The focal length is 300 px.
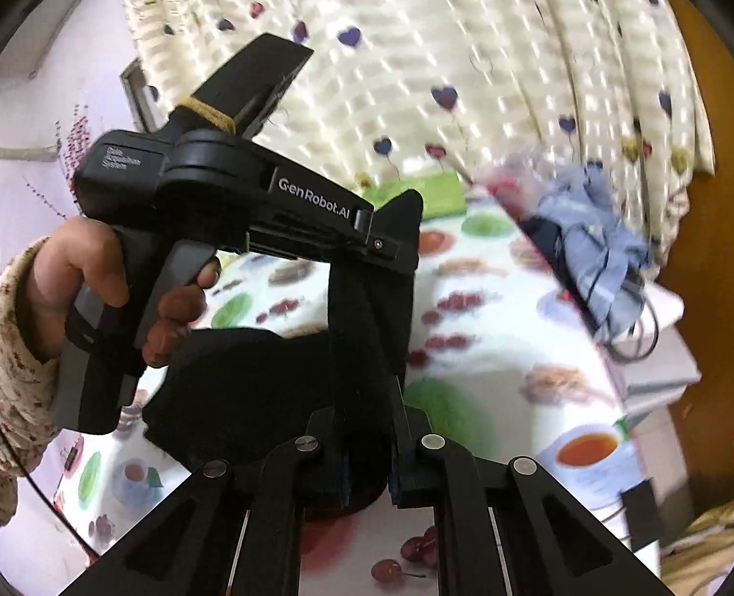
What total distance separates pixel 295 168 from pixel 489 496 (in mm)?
114

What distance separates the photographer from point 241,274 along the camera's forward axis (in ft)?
1.871

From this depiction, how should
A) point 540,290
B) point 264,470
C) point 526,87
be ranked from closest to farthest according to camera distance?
point 264,470 < point 540,290 < point 526,87

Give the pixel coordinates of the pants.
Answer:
(367, 324)

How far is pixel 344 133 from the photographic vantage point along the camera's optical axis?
0.589 m

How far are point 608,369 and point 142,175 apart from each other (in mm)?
317

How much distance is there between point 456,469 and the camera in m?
0.065

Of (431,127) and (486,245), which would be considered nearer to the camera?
(486,245)

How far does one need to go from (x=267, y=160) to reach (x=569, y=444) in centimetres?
23.7

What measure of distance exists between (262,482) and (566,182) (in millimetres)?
655

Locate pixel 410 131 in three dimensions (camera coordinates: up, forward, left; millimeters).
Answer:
(358, 566, -93)

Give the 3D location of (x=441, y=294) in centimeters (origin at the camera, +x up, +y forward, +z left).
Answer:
(0.4, 33.2, -8.5)

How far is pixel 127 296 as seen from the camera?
0.092 m

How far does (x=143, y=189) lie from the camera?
72 millimetres

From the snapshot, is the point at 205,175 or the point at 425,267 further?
the point at 425,267

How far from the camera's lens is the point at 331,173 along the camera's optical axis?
0.646m

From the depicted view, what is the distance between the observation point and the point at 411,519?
0.155m

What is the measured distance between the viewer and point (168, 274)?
0.103m
